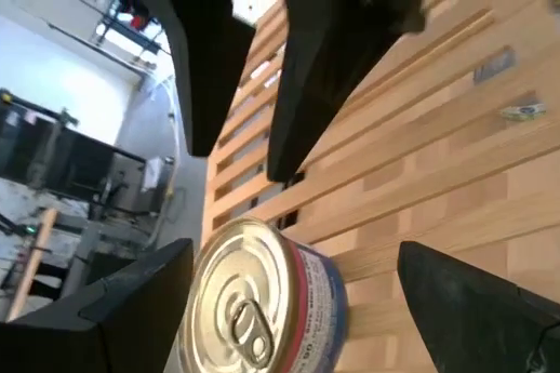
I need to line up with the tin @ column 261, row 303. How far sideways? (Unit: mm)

Left 11 mm

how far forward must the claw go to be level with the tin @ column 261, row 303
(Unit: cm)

2 cm

